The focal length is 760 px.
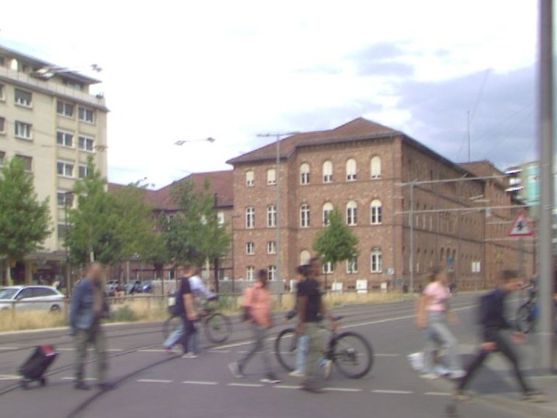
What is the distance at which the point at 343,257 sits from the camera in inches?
2864

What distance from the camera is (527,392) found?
9.70 meters

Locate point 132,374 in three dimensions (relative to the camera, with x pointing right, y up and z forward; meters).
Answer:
(-2.45, -2.65, 12.31)

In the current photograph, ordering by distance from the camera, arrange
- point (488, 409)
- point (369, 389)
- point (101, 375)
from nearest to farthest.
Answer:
1. point (488, 409)
2. point (101, 375)
3. point (369, 389)

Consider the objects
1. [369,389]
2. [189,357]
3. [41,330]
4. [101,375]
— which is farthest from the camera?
[41,330]

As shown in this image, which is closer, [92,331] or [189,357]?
[92,331]

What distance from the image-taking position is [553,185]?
40.9 feet

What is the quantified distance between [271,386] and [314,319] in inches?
51.7

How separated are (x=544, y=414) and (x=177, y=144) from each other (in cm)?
1365

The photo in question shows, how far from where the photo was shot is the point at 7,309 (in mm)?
22795

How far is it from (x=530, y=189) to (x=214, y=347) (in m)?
8.22

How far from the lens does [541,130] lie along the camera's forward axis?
1256cm

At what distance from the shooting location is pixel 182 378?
11.9 m

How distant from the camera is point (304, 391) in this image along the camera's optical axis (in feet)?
35.1

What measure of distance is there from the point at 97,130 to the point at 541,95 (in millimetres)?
66123

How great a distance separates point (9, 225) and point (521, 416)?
32.5 metres

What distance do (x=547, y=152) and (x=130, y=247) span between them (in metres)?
45.4

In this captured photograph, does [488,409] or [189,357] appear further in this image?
[189,357]

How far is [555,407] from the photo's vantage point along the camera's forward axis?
952 cm

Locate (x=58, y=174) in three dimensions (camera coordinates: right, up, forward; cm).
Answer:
(-2039, 312, 6893)

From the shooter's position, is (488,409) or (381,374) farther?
(381,374)

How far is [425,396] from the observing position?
10.7 m

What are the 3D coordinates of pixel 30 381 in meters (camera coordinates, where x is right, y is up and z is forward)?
(-3.55, -2.36, 10.36)
